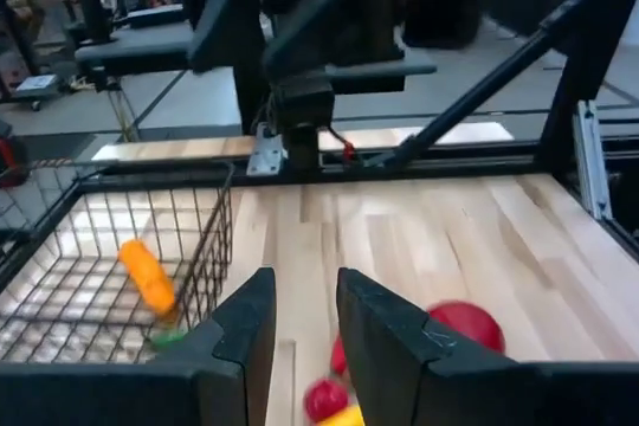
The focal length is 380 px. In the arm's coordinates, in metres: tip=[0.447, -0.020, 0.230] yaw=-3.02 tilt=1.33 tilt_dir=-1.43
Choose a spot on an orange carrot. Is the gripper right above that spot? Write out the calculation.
Orange carrot: pixel (147, 275)
Going straight down, the gripper lands: below the picture
Error right in the picture ~ -0.162 m
Error up in the picture ~ 0.228 m
Picture right, in the arm's axes = (cos(yaw), sin(yaw)) = (cos(-3.02), sin(-3.02)) = (-0.993, -0.121)
Picture up, in the arm's axes = (-sin(yaw), cos(yaw)) = (0.121, -0.993)
Move = error right * picture right + error up * picture up = -0.162 * (-0.993, -0.121) + 0.228 * (0.121, -0.993) = (0.188, -0.207) m
Goal = tip + move = (0.447, -0.020) + (0.188, -0.207) = (0.635, -0.227) m
Length of the move = sqrt(0.188**2 + (-0.207)**2) = 0.280 m
Lined up (within 0.02 m)? 0.280 >= 0.02, so no
